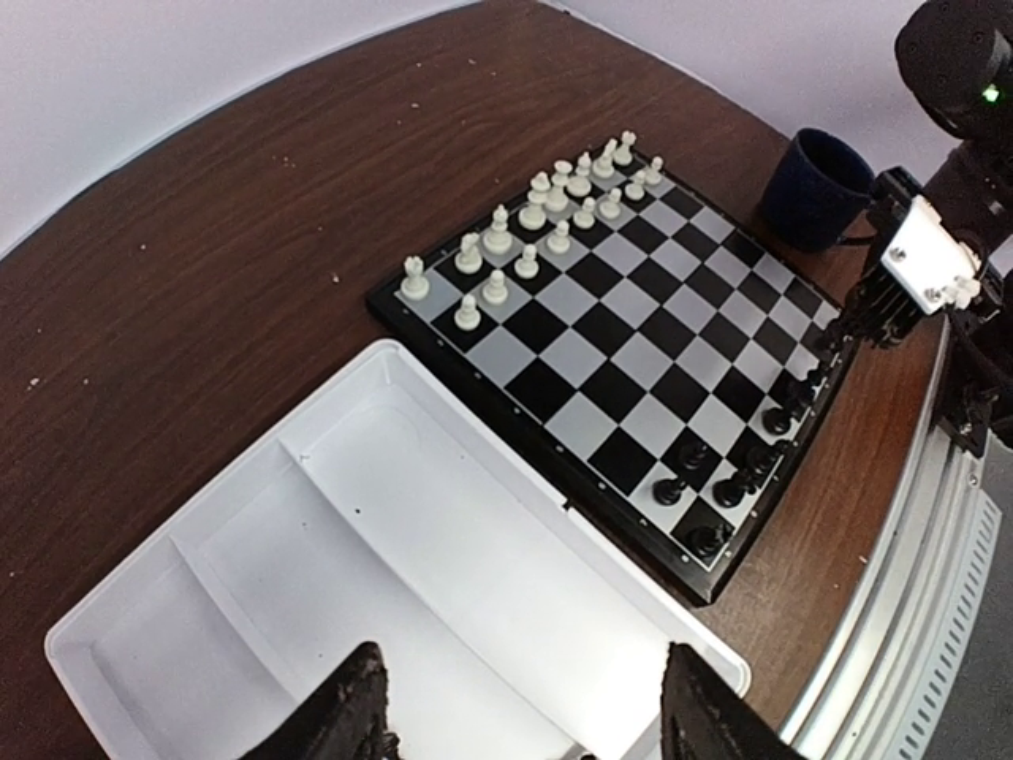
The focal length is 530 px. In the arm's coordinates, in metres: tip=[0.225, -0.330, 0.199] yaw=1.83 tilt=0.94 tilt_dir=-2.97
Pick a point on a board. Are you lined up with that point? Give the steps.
Board: pixel (652, 341)
Going straight down, the gripper lands at: (481, 669)
Error right in the picture ≈ 0.104 m
Error up in the picture ≈ 0.201 m
Picture right, in the arm's axes = (cos(yaw), sin(yaw)) = (cos(1.83), sin(1.83)) = (-0.256, 0.967)
Picture up, in the arm's axes = (-sin(yaw), cos(yaw)) = (-0.967, -0.256)
Move = error right * picture right + error up * picture up = 0.104 * (-0.256, 0.967) + 0.201 * (-0.967, -0.256) = (-0.221, 0.049) m
New position = tip + move = (0.225, -0.330) + (-0.221, 0.049) = (0.004, -0.281) m
Distance to move = sqrt((-0.221)^2 + 0.049^2) = 0.226 m
Lined up (within 0.02 m)? 0.226 >= 0.02, so no
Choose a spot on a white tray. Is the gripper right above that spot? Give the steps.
White tray: pixel (382, 521)
Going straight down, the gripper lands at: (481, 669)
Error right in the picture ≈ -0.057 m
Error up in the picture ≈ 0.077 m
Picture right, in the arm's axes = (cos(yaw), sin(yaw)) = (cos(1.83), sin(1.83)) = (-0.256, 0.967)
Picture up, in the arm's axes = (-sin(yaw), cos(yaw)) = (-0.967, -0.256)
Move = error right * picture right + error up * picture up = -0.057 * (-0.256, 0.967) + 0.077 * (-0.967, -0.256) = (-0.060, -0.075) m
New position = tip + move = (0.225, -0.330) + (-0.060, -0.075) = (0.165, -0.405) m
Distance to move = sqrt((-0.060)^2 + (-0.075)^2) = 0.096 m
Lined up (within 0.02 m)? 0.096 >= 0.02, so no
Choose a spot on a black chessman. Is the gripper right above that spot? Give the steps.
Black chessman: pixel (667, 490)
Going straight down, the gripper lands at: (481, 669)
Error right in the picture ≈ 0.100 m
Error up in the picture ≈ 0.098 m
Picture right, in the arm's axes = (cos(yaw), sin(yaw)) = (cos(1.83), sin(1.83)) = (-0.256, 0.967)
Picture up, in the arm's axes = (-sin(yaw), cos(yaw)) = (-0.967, -0.256)
Move = error right * picture right + error up * picture up = 0.100 * (-0.256, 0.967) + 0.098 * (-0.967, -0.256) = (-0.120, 0.072) m
New position = tip + move = (0.225, -0.330) + (-0.120, 0.072) = (0.105, -0.258) m
Distance to move = sqrt((-0.120)^2 + 0.072^2) = 0.140 m
Lined up (within 0.02 m)? 0.140 >= 0.02, so no
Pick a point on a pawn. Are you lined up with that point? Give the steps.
Pawn: pixel (557, 241)
Going straight down, the gripper lands at: (481, 669)
Error right in the picture ≈ 0.040 m
Error up in the picture ≈ 0.273 m
Picture right, in the arm's axes = (cos(yaw), sin(yaw)) = (cos(1.83), sin(1.83)) = (-0.256, 0.967)
Picture up, in the arm's axes = (-sin(yaw), cos(yaw)) = (-0.967, -0.256)
Move = error right * picture right + error up * picture up = 0.040 * (-0.256, 0.967) + 0.273 * (-0.967, -0.256) = (-0.274, -0.031) m
New position = tip + move = (0.225, -0.330) + (-0.274, -0.031) = (-0.049, -0.361) m
Distance to move = sqrt((-0.274)^2 + (-0.031)^2) = 0.276 m
Lined up (within 0.02 m)? 0.276 >= 0.02, so no
